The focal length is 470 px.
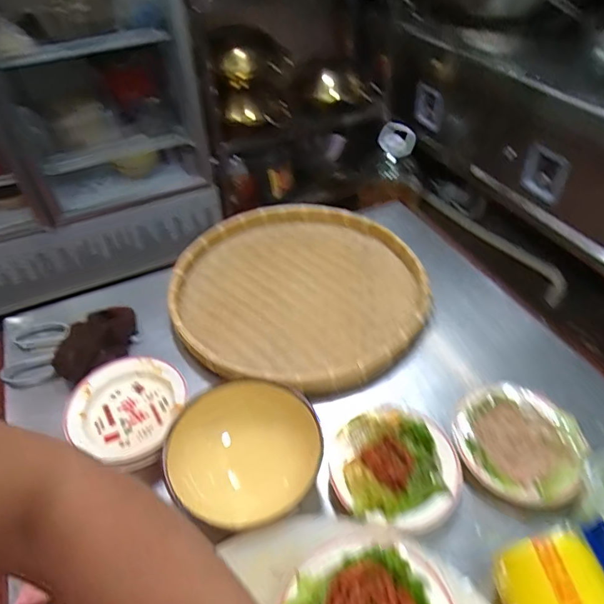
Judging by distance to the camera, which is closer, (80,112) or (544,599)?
(544,599)

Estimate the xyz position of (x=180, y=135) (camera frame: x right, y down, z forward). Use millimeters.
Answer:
(-394, -541, 1506)

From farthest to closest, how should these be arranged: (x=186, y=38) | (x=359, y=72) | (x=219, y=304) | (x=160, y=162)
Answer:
(x=359, y=72)
(x=160, y=162)
(x=186, y=38)
(x=219, y=304)

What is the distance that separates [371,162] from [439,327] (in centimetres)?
108.0

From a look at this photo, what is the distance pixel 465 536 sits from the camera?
1.746 ft

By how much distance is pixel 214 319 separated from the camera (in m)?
0.76

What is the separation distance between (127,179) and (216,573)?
56.36 inches

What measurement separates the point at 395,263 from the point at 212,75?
0.94 meters

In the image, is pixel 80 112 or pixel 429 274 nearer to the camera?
pixel 429 274

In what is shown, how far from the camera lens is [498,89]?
1.57m

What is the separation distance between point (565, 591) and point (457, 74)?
158.9 cm

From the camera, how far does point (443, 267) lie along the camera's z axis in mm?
815

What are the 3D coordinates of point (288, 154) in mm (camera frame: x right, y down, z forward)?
(-51, -562, 1776)

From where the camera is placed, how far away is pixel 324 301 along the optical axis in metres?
0.78

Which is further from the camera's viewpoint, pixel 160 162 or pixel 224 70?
pixel 160 162

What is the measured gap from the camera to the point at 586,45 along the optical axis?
1389 millimetres

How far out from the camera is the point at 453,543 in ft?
1.75

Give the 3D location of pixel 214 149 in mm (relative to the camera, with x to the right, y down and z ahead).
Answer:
(-319, -553, 1686)

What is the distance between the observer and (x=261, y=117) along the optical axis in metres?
1.60

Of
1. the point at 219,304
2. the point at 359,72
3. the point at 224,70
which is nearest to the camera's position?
the point at 219,304

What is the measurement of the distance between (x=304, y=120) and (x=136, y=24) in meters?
0.78

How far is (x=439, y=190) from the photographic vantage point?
2.04 metres

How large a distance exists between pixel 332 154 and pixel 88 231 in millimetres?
1011
